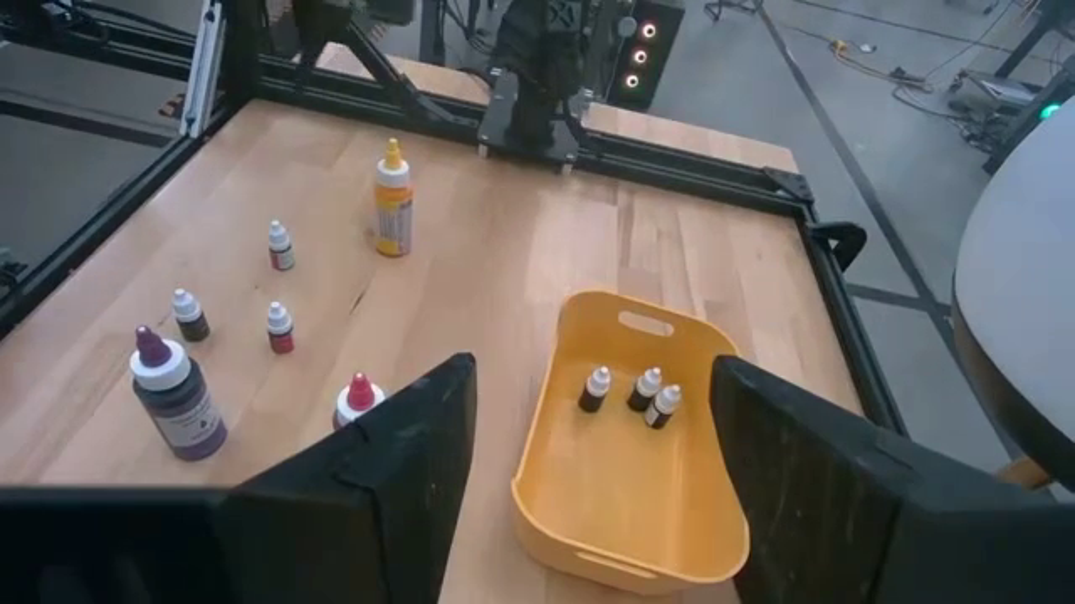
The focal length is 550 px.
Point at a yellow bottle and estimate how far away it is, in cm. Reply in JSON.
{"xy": [393, 193], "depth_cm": 48.2}
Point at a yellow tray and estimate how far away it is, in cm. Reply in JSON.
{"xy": [629, 512], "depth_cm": 39.8}
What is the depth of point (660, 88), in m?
3.028
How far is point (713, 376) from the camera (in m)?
0.105
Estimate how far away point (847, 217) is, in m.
2.452
